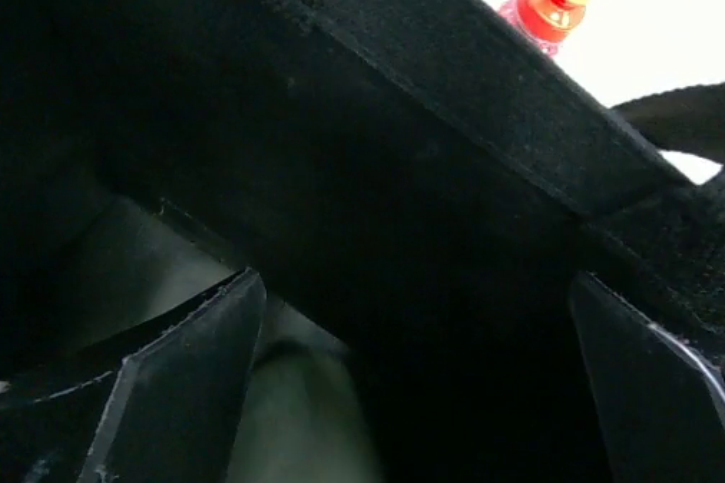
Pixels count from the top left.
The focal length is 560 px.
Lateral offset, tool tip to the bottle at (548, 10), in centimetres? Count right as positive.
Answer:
+5.3
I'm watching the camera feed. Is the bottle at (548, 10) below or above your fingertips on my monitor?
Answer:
Above.
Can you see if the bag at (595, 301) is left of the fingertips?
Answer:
No.
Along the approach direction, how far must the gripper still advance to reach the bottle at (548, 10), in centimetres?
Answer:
14.3
